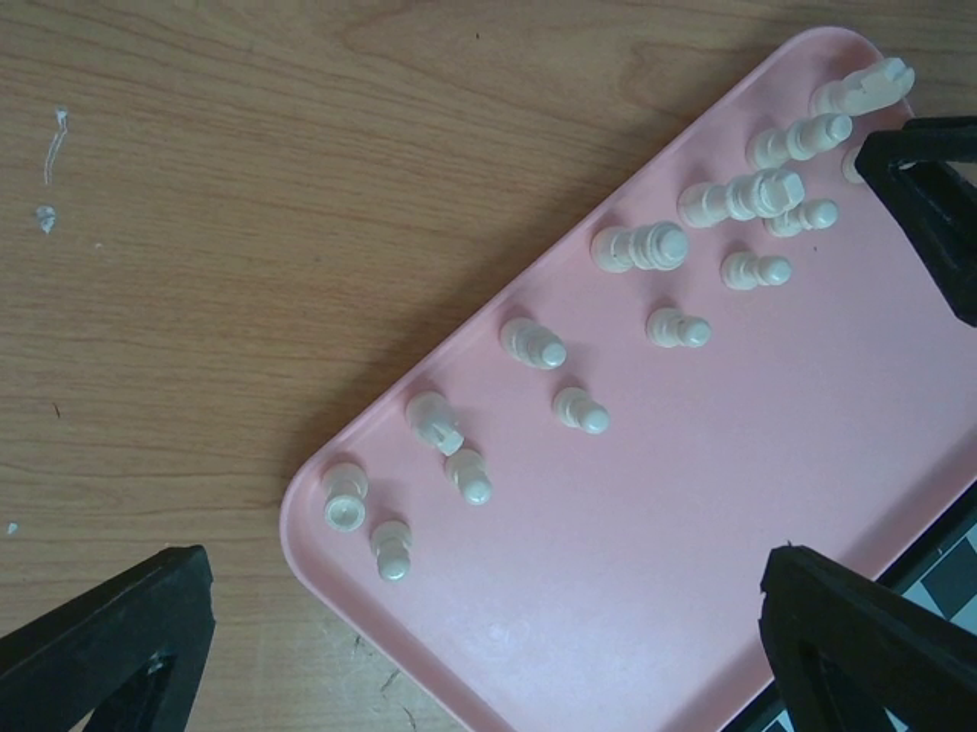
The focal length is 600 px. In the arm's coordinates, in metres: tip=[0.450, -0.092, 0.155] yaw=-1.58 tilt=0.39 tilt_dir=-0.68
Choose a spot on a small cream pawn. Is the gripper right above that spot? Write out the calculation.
Small cream pawn: pixel (574, 407)
Where the gripper would land: (400, 418)
Offset right in the picture ~ 0.066 m
Offset up in the picture ~ 0.002 m
Picture right, in the arm's axes = (cos(yaw), sin(yaw)) = (cos(-1.58), sin(-1.58)) = (-0.009, -1.000)
Picture up, in the arm's axes = (-sin(yaw), cos(yaw)) = (1.000, -0.009)
Move = offset right * picture right + offset up * picture up = 0.066 * (-0.009, -1.000) + 0.002 * (1.000, -0.009) = (0.001, -0.066) m
Target = tip + move = (0.450, -0.092) + (0.001, -0.066) = (0.451, -0.158) m
Length of the move = sqrt(0.001**2 + (-0.066)**2) = 0.066 m
Lined up (within 0.02 m)? 0.066 >= 0.02, so no
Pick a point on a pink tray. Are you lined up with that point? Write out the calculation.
Pink tray: pixel (588, 601)
Where the gripper would land: (400, 418)
Offset right in the picture ~ 0.080 m
Offset up in the picture ~ -0.087 m
Picture right, in the arm's axes = (cos(yaw), sin(yaw)) = (cos(-1.58), sin(-1.58)) = (-0.009, -1.000)
Picture up, in the arm's axes = (-sin(yaw), cos(yaw)) = (1.000, -0.009)
Move = offset right * picture right + offset up * picture up = 0.080 * (-0.009, -1.000) + (-0.087) * (1.000, -0.009) = (-0.088, -0.079) m
Target = tip + move = (0.450, -0.092) + (-0.088, -0.079) = (0.362, -0.171) m
Length of the move = sqrt((-0.088)**2 + (-0.079)**2) = 0.118 m
Lined up (within 0.02 m)? 0.118 >= 0.02, so no
